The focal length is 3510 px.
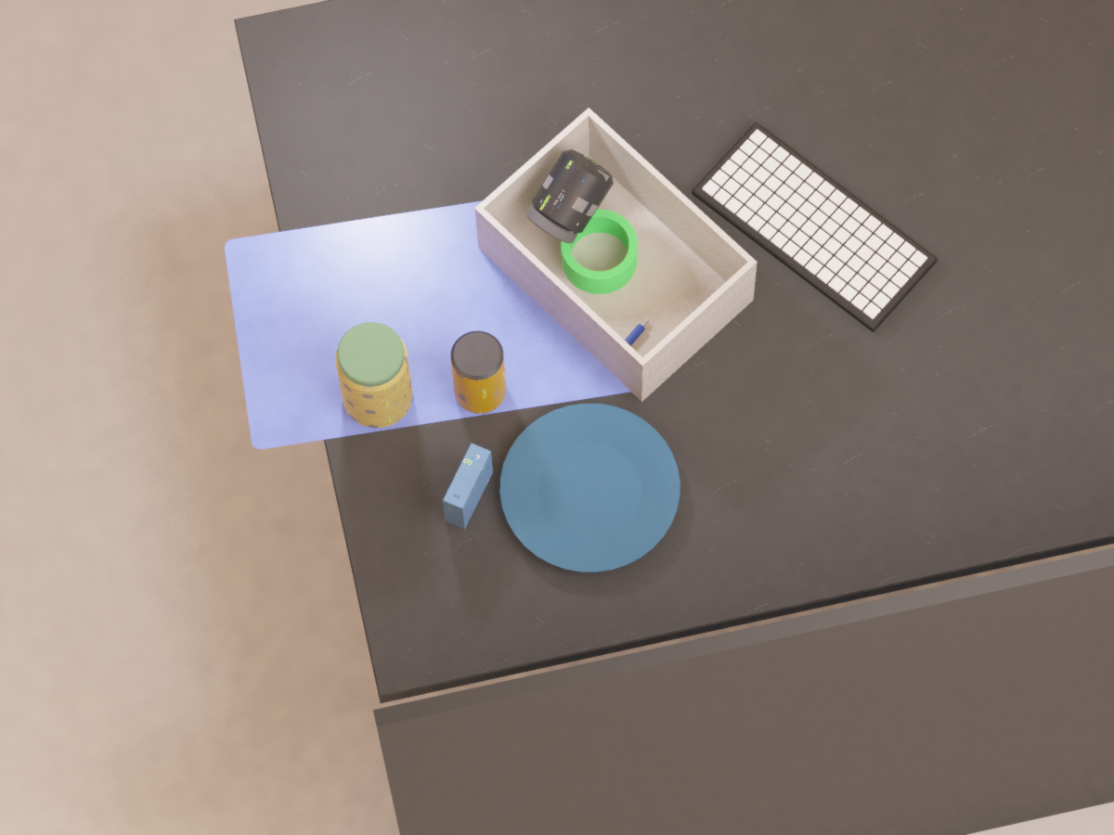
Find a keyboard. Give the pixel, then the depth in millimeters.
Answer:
(814, 226), 4503 millimeters

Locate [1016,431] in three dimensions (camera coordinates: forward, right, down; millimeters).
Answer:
(4415, 578, 18)

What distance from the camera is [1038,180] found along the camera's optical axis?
454.2 centimetres

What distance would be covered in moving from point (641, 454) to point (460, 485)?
243 mm

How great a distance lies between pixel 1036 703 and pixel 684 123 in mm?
877

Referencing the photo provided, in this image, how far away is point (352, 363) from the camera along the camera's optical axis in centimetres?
429.9

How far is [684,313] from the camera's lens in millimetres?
4477

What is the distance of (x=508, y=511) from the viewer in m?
4.37

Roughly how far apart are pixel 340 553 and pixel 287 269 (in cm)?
82.4

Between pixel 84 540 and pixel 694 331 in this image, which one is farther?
pixel 84 540

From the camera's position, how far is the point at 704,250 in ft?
14.67

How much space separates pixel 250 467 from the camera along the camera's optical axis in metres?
5.29

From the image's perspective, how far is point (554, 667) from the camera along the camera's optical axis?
5164 mm

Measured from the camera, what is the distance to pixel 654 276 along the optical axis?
4.50 m

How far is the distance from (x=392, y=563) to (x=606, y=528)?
0.887ft

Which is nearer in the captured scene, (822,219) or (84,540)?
(822,219)

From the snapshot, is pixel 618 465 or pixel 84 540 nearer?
pixel 618 465

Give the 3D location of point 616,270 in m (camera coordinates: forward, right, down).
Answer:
(4.447, 0.076, -0.187)
